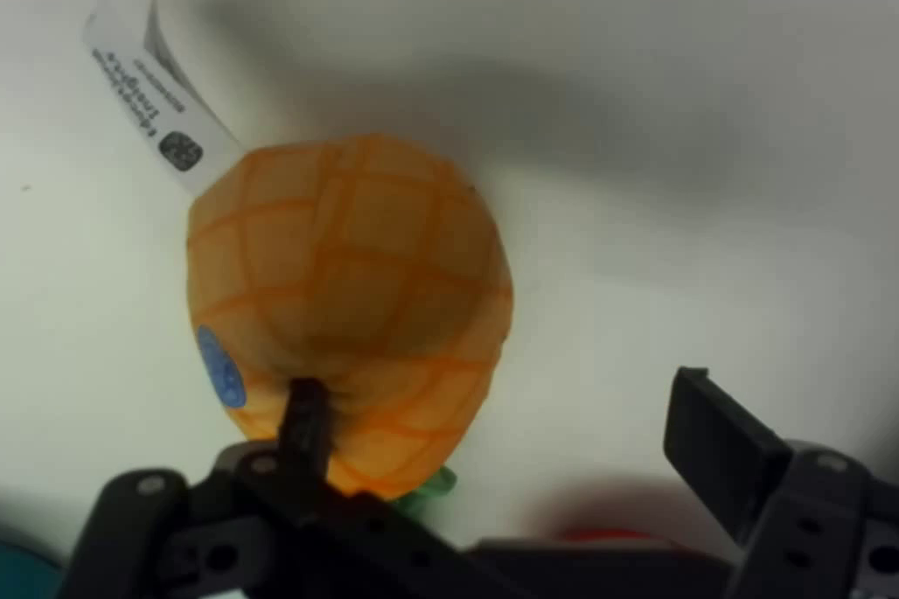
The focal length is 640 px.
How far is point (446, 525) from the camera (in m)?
0.263
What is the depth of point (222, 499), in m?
0.114
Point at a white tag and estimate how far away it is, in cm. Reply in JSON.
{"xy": [181, 129], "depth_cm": 16.7}
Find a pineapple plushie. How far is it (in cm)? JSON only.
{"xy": [352, 294], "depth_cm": 14.4}
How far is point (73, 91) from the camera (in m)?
0.190
